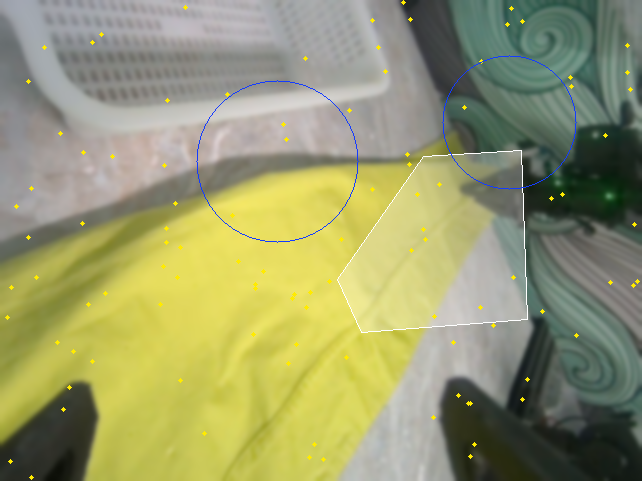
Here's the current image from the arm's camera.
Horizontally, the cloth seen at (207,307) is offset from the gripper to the left.
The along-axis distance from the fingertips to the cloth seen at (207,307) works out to 6.1 inches.
